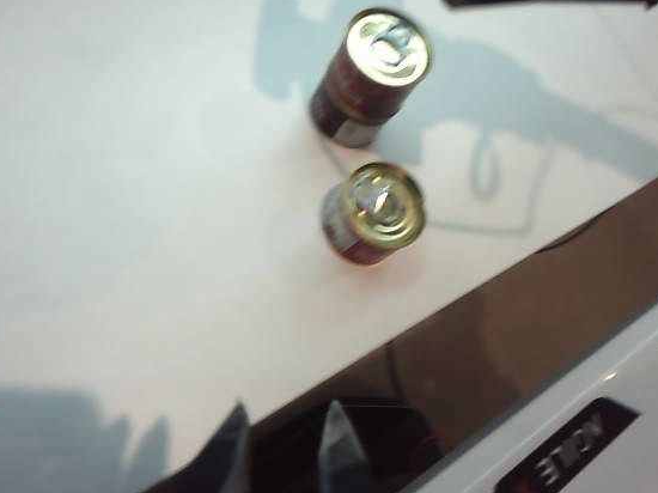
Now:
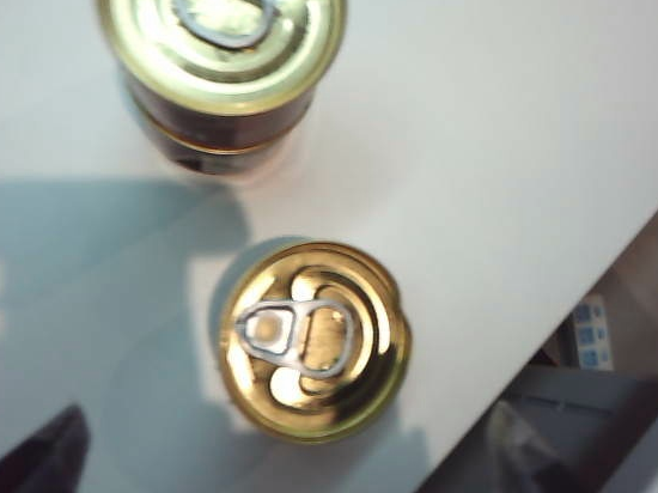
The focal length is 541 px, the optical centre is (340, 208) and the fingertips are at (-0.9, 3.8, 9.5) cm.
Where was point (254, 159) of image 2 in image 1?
[362, 135]
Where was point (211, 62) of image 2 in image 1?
[379, 67]
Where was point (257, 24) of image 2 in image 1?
[397, 59]
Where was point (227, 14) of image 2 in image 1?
[387, 53]
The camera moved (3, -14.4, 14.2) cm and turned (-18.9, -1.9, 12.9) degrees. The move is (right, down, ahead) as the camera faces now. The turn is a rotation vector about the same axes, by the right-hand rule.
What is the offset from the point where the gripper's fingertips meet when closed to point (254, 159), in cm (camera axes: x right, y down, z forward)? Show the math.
Match in image 1: (362, 135)
Lens distortion: small
Corrected for the turn = (362, 135) rotated by (18.9, 1.9, -12.9) degrees = (343, -67)
Disparity in y = -67 - 159 = -226 px
Pixels from centre = -67 - 208 = -275 px
Depth = (focal length · move down - pixels from centre · move ahead) / disparity = (541 · (-14.4) - (-275) · 14.2) / (-226) = (-7790.4 - (-3905)) / (-226) = -3885.4 / (-226) = 17.2 cm
Right of the camera = (x - centre x) · depth / focal length = (254 - 340) · 17.2 / 541 = -2.7 cm
Down from the camera = (y - centre y) · depth / focal length = (159 - 208) · 17.2 / 541 = -1.6 cm
From the fingertips = (right, down, depth) - fingertips = (-2.7, -1.6, 17.2) - (-0.9, 3.8, 9.5) = (-1.8, -5.4, 7.7) cm
Between the fingers? no
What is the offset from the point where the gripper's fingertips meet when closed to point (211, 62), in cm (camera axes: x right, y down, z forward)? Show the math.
Match in image 1: (379, 67)
Lens distortion: small
Corrected for the turn = (379, 67) rotated by (18.9, 1.9, -12.9) degrees = (345, -158)
Disparity in y = -158 - 62 = -220 px
Pixels from centre = -158 - 208 = -366 px
Depth = (focal length · move down - pixels from centre · move ahead) / disparity = (541 · (-14.4) - (-366) · 14.2) / (-220) = (-7790.4 - (-5197.2)) / (-220) = -2593.2 / (-220) = 11.8 cm
Right of the camera = (x - centre x) · depth / focal length = (211 - 340) · 11.8 / 541 = -2.8 cm
Down from the camera = (y - centre y) · depth / focal length = (62 - 208) · 11.8 / 541 = -3.2 cm
From the fingertips = (right, down, depth) - fingertips = (-2.8, -3.2, 11.8) - (-0.9, 3.8, 9.5) = (-1.9, -7.0, 2.3) cm
Between the fingers? no
